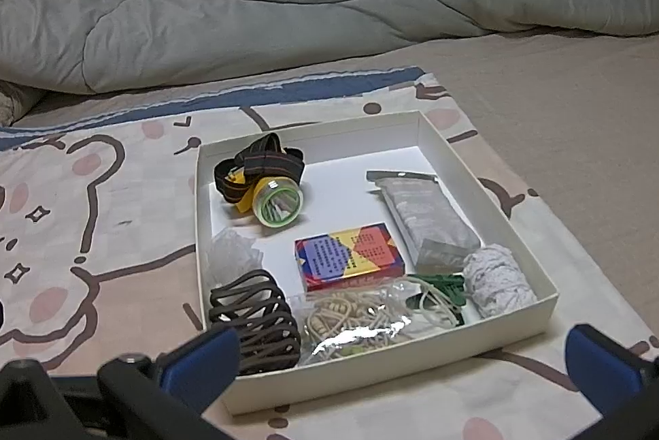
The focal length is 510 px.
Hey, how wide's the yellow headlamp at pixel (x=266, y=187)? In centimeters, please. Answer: approx. 8.5 cm
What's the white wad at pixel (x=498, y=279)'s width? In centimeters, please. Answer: approx. 4.9 cm
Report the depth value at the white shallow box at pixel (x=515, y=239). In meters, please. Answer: approx. 0.448 m
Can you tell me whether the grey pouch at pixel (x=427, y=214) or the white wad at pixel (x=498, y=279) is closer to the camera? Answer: the white wad
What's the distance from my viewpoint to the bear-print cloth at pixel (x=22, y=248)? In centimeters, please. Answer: approx. 45.3 cm
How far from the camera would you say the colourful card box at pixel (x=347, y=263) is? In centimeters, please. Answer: approx. 44.8 cm
